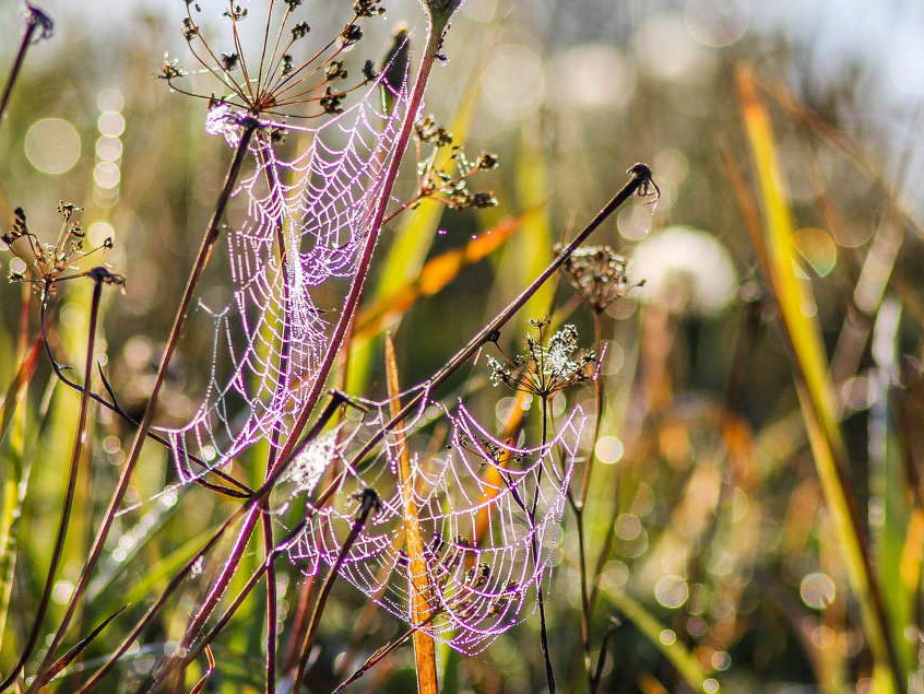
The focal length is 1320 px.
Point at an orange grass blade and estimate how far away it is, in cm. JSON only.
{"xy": [433, 278], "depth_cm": 45.8}
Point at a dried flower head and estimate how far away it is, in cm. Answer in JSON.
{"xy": [275, 55], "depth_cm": 33.9}
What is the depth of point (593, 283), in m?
0.40
